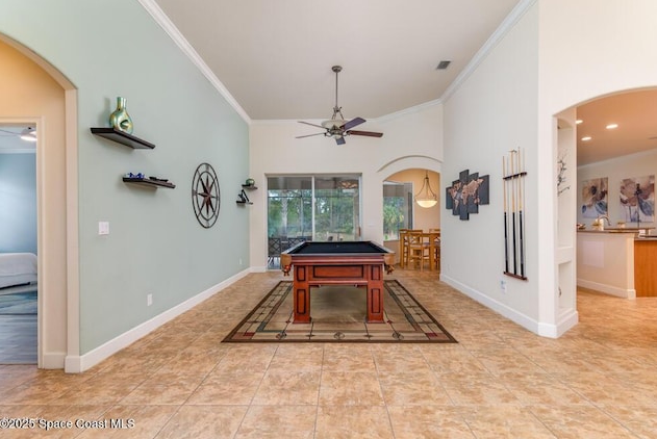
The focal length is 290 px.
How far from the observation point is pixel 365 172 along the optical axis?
694 centimetres

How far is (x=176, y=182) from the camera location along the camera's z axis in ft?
12.5

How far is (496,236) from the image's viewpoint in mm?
3883

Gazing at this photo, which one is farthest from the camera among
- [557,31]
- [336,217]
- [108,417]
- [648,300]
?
[336,217]

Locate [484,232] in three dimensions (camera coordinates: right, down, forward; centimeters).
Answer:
(227, 19, 418)

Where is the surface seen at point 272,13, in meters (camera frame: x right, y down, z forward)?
(-0.65, -2.39, 3.33)

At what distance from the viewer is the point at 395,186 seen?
917 centimetres

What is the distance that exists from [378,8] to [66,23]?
295 centimetres

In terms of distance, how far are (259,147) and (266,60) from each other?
2.78 m

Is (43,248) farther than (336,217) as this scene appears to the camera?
No

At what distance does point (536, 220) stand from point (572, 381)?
159 centimetres

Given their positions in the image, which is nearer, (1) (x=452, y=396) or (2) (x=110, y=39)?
(1) (x=452, y=396)

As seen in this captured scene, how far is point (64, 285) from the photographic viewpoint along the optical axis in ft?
7.91

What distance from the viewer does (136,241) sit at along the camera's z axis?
120 inches

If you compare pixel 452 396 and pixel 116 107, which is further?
pixel 116 107

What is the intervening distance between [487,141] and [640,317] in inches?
114

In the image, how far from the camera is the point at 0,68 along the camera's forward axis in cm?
245

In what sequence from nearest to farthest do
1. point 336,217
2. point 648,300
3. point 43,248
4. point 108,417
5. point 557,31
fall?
point 108,417 < point 43,248 < point 557,31 < point 648,300 < point 336,217

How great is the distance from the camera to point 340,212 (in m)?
7.40

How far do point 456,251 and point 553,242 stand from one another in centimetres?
221

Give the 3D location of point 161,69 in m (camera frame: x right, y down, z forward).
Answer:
(-2.03, -1.83, 3.51)

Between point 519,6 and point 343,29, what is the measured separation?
2004mm

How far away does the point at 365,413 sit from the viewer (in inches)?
72.5
